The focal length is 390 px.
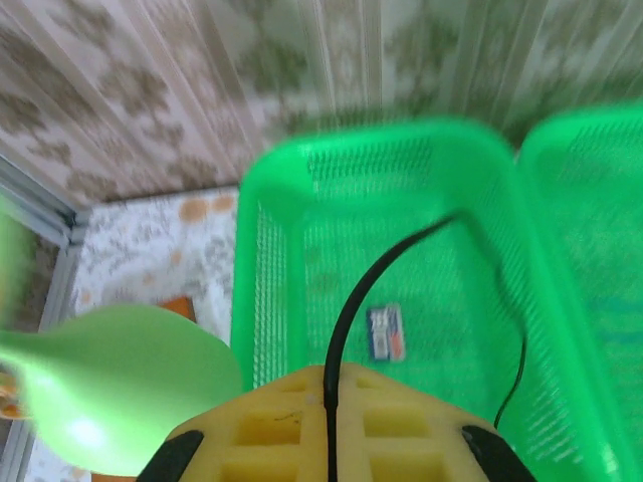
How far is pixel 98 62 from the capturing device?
358mm

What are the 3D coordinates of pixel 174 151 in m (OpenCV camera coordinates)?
(-0.182, -0.109, 0.471)

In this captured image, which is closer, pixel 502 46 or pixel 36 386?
pixel 36 386

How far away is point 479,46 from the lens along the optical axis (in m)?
0.364

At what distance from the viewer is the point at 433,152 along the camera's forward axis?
16.28 inches

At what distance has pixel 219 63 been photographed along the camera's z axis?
36.7 centimetres

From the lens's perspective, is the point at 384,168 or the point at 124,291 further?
the point at 124,291

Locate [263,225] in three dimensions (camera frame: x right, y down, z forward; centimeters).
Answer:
(-6.2, -1.6, 39.7)

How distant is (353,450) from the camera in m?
0.059

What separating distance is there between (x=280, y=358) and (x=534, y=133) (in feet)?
1.076

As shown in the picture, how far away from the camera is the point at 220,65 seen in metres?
0.368

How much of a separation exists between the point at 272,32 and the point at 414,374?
1.121 ft

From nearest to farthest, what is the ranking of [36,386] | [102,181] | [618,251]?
[36,386], [618,251], [102,181]

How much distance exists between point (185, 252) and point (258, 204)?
5.76 inches

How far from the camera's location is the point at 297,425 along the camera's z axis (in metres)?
0.070

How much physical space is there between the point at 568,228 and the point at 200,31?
41.9 cm

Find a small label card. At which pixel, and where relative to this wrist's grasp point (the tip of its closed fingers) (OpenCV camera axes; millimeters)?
(385, 331), offset (60, 58, 306)

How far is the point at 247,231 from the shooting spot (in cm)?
37.1
